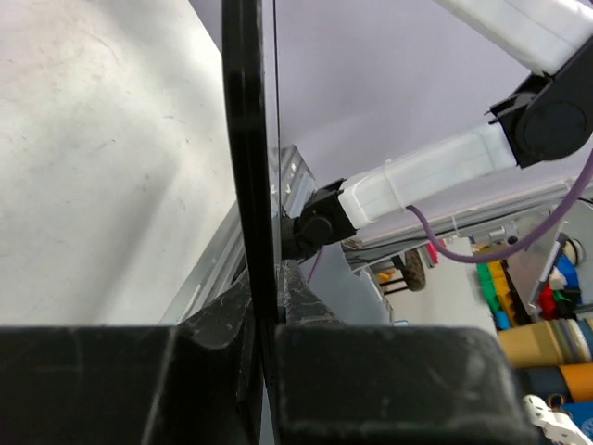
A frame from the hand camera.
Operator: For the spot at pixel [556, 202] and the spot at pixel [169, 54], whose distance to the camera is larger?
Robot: The spot at pixel [556, 202] is farther.
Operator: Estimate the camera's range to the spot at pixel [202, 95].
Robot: 53.3 centimetres or so.
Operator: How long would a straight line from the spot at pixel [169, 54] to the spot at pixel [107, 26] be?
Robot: I'd say 9.5 centimetres.
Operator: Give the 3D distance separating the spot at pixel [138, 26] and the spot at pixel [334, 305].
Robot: Roughly 54.6 centimetres in a straight line.
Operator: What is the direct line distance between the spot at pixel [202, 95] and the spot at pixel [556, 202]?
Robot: I get 66.4 centimetres.
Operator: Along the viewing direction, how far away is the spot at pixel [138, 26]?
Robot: Somewhere near 45.2 centimetres.
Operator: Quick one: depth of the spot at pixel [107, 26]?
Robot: Somewhere near 40.6 centimetres.
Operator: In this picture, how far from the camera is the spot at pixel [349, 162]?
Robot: Close to 76.9 centimetres.
